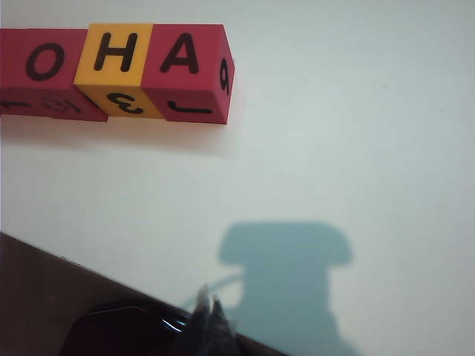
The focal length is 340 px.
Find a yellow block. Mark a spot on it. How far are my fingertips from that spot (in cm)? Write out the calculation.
Where the fingertips would meet: at (210, 308), depth ≈ 9.6 cm
Yellow block: at (109, 72), depth ≈ 23.5 cm
Forward = object depth − fingertip depth = 23.5 − 9.6 = 13.9 cm
Right of the fingertips ≈ -8.3 cm
Down from the fingertips ≈ -11.0 cm
Straight-line distance = √(forward² + right² + down²) = √(13.9² + (-8.3)² + (-11.0)²) = 19.6 cm
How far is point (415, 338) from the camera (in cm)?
20.7
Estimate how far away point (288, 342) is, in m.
0.216
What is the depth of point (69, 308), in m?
0.981
